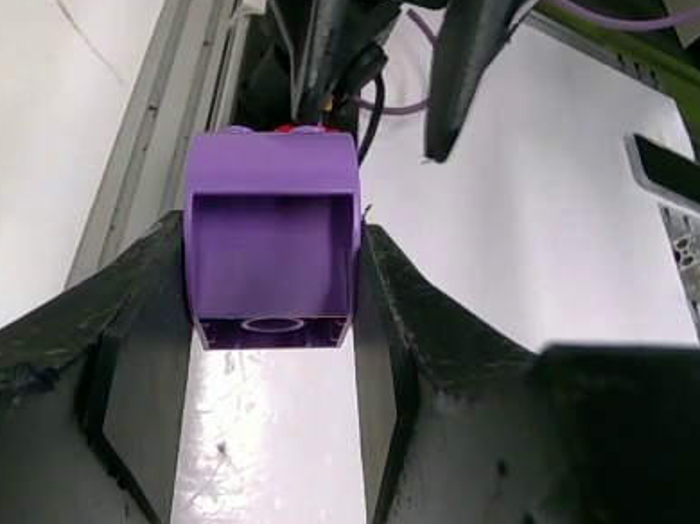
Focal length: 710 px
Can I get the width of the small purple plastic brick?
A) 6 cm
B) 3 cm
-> B
